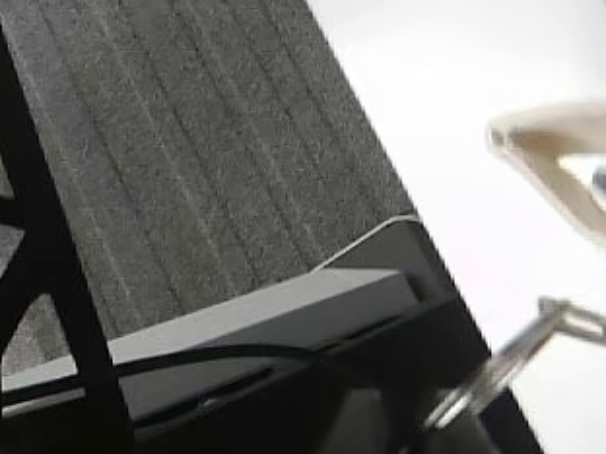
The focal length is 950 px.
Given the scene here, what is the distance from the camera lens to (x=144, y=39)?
129.4 centimetres

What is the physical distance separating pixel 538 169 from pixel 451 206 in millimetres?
37

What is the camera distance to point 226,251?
3.931 ft

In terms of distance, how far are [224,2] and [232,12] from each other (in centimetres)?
1.9

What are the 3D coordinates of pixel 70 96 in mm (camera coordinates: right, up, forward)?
(-311, 176, 1356)

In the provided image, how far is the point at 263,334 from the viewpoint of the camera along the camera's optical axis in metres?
0.716

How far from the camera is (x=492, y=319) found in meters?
0.264

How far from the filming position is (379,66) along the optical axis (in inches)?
11.40

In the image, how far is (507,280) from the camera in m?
0.261

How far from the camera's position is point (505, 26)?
0.268 meters

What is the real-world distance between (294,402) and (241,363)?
0.059 metres

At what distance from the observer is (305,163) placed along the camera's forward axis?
1.146 meters

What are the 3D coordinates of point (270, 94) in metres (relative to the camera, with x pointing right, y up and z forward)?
(-0.038, 0.161, 1.182)

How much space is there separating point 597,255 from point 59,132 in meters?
1.198

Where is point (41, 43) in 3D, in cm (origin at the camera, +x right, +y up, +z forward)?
(-35.5, 25.1, 139.0)

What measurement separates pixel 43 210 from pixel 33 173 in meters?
0.017

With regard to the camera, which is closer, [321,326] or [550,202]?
[550,202]

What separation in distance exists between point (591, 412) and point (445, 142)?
8.9cm

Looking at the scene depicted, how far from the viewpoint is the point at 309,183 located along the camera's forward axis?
1.142m
